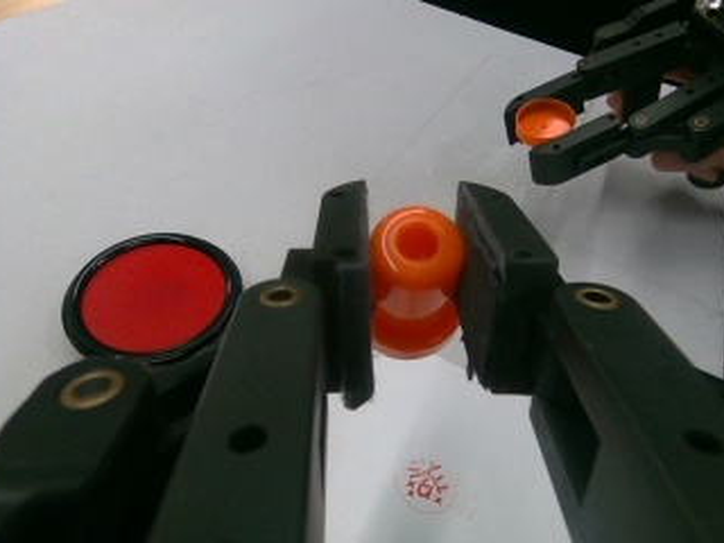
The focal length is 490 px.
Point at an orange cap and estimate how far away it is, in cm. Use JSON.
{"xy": [546, 118], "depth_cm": 23.7}
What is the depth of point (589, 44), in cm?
48.2
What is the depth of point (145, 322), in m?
0.191
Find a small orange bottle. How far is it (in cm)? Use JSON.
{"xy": [415, 236], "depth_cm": 10.3}
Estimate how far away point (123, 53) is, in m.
0.334
